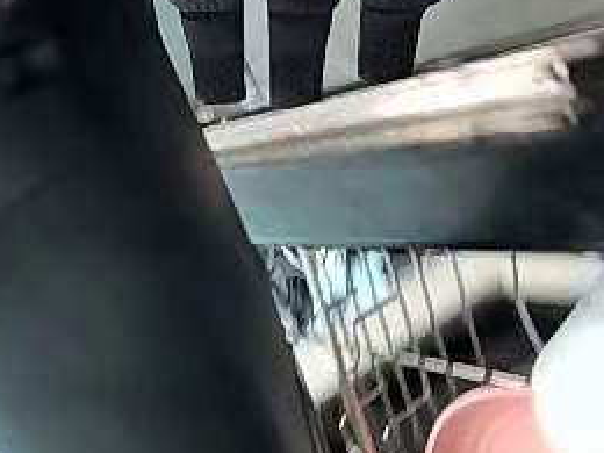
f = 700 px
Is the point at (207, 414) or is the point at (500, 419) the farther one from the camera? The point at (500, 419)
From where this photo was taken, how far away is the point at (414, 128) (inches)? 4.7 inches
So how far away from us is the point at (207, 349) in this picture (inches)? 2.7 inches
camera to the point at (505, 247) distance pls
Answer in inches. 4.9 inches
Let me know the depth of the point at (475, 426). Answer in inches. 13.4 inches
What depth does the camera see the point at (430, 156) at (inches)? 4.7 inches
